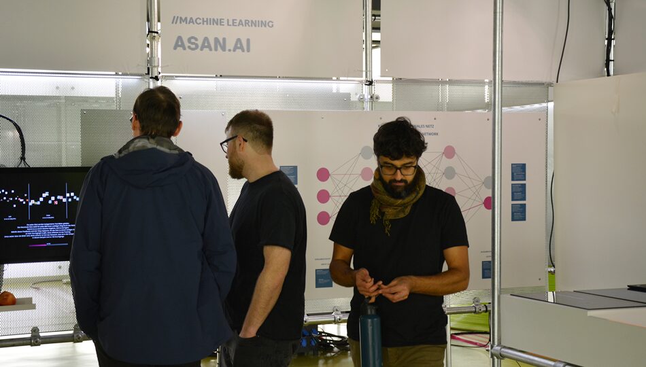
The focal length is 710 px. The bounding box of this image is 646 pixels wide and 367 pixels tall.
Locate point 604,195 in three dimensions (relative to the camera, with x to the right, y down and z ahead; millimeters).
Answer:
(1681, 71, 4211)

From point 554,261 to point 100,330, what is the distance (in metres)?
3.49

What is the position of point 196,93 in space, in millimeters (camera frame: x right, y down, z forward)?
(-711, -505, 3959)

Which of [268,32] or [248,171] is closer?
[248,171]

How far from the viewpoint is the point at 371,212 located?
2.48 m

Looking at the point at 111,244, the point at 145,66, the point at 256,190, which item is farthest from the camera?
the point at 145,66

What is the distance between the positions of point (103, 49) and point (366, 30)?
1497 mm

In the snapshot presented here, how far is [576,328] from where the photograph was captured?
2141 mm

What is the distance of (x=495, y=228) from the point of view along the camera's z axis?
2.62 metres

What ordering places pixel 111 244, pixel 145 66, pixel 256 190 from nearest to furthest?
pixel 111 244 → pixel 256 190 → pixel 145 66

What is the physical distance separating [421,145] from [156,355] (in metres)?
1.13

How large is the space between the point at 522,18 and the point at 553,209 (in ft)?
4.08

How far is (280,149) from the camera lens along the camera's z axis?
4.05 m

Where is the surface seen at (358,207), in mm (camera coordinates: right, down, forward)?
(126, 87, 2537)

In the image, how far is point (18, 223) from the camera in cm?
360

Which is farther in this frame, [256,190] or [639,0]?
[639,0]

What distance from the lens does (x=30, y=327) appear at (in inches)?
147

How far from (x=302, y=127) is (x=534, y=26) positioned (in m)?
1.66

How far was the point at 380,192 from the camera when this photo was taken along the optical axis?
247 centimetres

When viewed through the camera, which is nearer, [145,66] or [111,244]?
[111,244]

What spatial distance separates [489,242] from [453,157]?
580 mm

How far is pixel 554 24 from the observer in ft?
14.8

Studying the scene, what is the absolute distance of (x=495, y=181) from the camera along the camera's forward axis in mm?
2627
